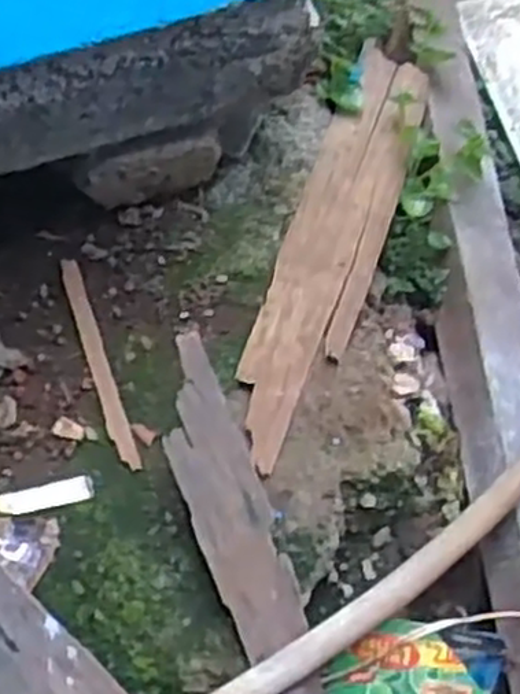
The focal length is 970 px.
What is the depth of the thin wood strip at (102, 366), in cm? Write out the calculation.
Opposite edges: (64, 259), (131, 469)
True span: about 14.4 cm
Span in the image = sqrt((131 - 64)^2 + (469 - 259)^2) = 220 px
Depth = focal length * true span / span in the image = 970 * 14.4 / 220 = 63.5 cm
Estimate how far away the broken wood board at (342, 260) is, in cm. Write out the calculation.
Opposite edges: (412, 64), (261, 474)
True span: about 29.6 cm
Span in the image = sqrt((412 - 261)^2 + (474 - 64)^2) = 437 px
Depth = focal length * true span / span in the image = 970 * 29.6 / 437 = 65.7 cm
